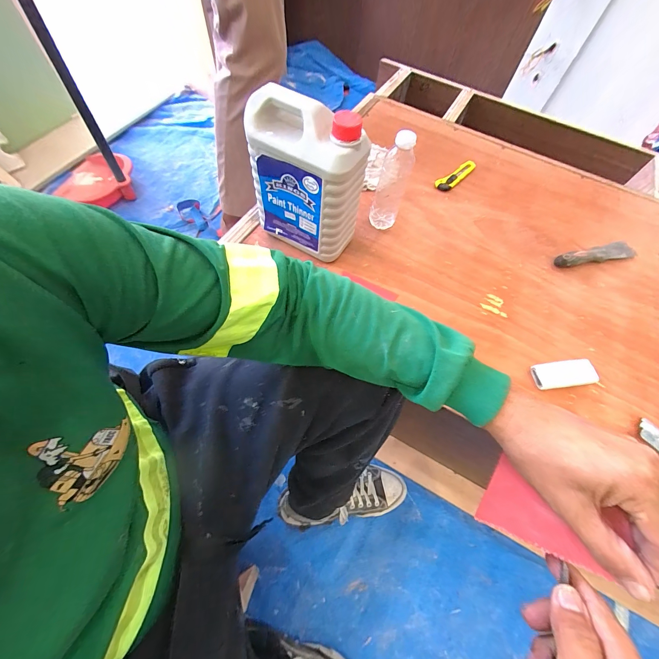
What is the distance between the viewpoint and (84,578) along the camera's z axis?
22.6cm

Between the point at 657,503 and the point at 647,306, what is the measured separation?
568 mm

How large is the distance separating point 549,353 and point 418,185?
437mm

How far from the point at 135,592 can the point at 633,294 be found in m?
0.903

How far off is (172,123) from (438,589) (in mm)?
1791

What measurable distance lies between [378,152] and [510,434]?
67.8 centimetres

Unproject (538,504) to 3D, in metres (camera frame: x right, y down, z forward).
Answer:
(0.185, 0.154, 0.261)

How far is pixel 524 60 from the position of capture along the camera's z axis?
1.152 meters

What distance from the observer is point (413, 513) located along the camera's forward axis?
67.6cm

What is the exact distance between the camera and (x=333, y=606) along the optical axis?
0.606m

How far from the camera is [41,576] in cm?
20.3

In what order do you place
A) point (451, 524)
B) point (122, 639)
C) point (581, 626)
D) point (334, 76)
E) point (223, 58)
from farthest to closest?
point (334, 76), point (451, 524), point (223, 58), point (122, 639), point (581, 626)

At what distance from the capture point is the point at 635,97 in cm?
112.8

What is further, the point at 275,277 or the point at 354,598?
the point at 354,598

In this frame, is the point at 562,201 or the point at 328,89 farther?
the point at 328,89

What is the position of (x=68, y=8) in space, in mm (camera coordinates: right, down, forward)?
(-559, -688, 632)

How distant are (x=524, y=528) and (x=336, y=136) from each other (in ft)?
1.574

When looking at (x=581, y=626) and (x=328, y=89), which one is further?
(x=328, y=89)

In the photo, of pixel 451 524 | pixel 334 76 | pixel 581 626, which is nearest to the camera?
pixel 581 626

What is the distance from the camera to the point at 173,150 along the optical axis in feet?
3.858

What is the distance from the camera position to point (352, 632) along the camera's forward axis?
1.931 ft

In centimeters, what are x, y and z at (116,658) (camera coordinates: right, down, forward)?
(-19.2, 29.7, 26.8)

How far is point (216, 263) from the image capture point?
0.250 meters
